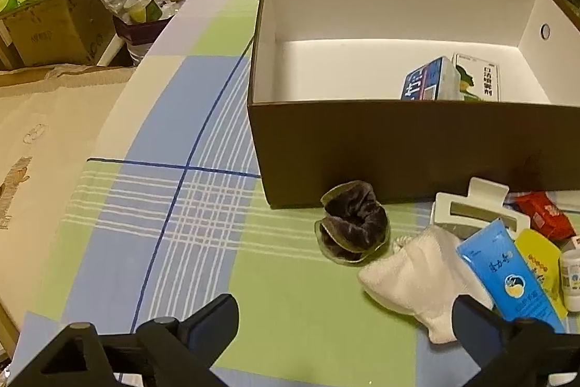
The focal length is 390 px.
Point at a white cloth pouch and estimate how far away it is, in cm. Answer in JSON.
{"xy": [419, 276], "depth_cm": 25.1}
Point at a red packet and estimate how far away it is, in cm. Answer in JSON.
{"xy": [545, 213], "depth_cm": 32.2}
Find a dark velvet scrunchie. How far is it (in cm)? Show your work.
Pixel: (353, 230)
Opposite edges: (316, 239), (385, 210)
Span in pixels = sqrt((385 - 316)**2 + (239 - 210)**2) = 75 px
Actual span ~ 5.9 cm
Distance = focal length * actual span / span in pixels = 390 * 5.9 / 75 = 30.7 cm
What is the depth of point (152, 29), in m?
0.902
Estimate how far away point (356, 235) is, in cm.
29.0
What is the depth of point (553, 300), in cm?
28.6
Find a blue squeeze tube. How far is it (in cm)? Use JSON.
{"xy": [507, 276], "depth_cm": 27.7}
